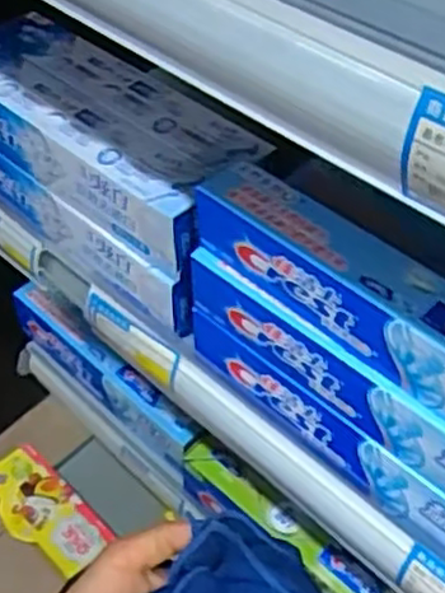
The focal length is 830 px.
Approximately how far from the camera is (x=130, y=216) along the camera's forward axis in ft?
1.447

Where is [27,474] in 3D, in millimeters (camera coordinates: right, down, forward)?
(-199, 180, 861)

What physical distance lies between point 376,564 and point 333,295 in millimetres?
150

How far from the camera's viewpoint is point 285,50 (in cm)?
24.7

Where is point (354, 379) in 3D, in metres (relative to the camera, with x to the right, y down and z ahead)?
(0.058, 0.037, 0.374)

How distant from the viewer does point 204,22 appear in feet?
0.874

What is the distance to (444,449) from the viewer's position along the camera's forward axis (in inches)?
13.85

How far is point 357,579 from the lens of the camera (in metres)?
0.546

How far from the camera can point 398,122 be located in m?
0.228

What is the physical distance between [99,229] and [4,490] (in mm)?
462

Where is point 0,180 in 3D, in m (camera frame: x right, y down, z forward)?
(-0.145, -0.077, 0.541)

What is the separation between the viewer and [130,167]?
43.7cm

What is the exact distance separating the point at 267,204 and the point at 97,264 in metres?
0.155

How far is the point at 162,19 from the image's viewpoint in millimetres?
279

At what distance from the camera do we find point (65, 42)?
1.708 ft

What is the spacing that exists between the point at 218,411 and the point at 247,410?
1.01 inches

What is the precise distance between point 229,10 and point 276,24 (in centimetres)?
1.9
